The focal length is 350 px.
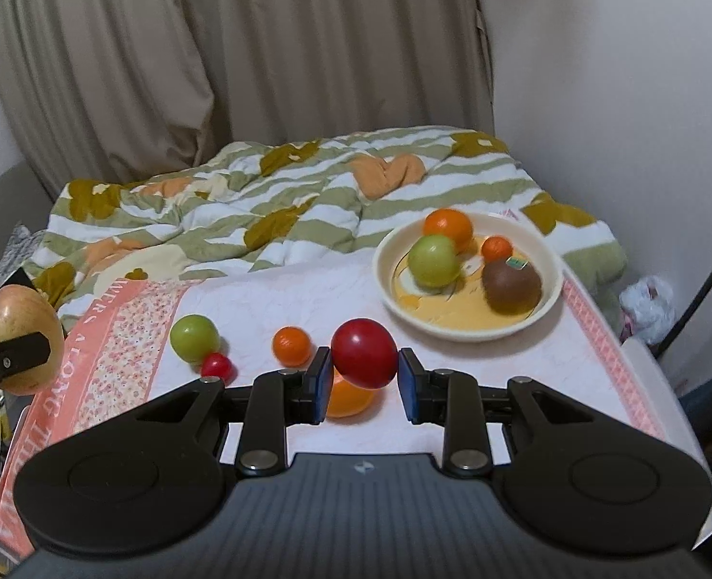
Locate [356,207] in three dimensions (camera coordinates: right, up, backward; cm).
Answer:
(0.0, 19.9, -85.9)

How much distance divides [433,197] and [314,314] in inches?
23.89

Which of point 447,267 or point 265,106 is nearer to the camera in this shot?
point 447,267

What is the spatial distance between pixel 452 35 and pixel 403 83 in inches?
11.77

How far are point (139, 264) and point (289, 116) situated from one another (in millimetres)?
913

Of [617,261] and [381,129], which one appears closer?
[617,261]

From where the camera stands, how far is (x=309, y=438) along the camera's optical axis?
0.275 m

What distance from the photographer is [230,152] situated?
1234 mm

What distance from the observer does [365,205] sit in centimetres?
89.6

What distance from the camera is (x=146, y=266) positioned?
788 mm

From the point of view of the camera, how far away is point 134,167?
1.248 meters

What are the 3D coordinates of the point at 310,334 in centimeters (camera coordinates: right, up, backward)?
(-4.6, -4.5, -36.1)

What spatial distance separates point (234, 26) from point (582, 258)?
135.3 centimetres

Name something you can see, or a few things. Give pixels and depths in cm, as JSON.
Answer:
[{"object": "small red fruit", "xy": [218, 365], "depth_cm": 31.8}, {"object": "green apple", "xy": [433, 260], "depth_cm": 34.5}, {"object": "brown kiwi", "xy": [511, 283], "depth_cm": 31.5}, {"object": "small orange", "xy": [290, 345], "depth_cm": 31.8}, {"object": "bowl", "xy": [470, 333], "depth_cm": 28.7}]

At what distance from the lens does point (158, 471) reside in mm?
50

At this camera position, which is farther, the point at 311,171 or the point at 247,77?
the point at 247,77

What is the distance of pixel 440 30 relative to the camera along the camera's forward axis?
1.127m

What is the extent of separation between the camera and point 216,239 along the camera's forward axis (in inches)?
33.56
